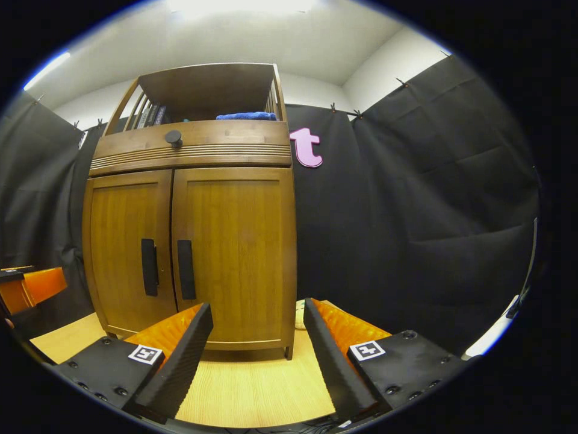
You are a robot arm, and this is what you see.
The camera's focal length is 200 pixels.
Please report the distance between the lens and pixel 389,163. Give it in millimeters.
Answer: 1003 millimeters.
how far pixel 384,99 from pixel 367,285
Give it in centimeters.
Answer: 138.8 centimeters.
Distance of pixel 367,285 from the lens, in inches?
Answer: 41.7 inches.
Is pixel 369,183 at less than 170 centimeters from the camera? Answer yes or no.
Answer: Yes.
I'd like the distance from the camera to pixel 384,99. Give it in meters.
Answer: 0.988 meters.
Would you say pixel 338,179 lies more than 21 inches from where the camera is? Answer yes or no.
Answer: Yes.
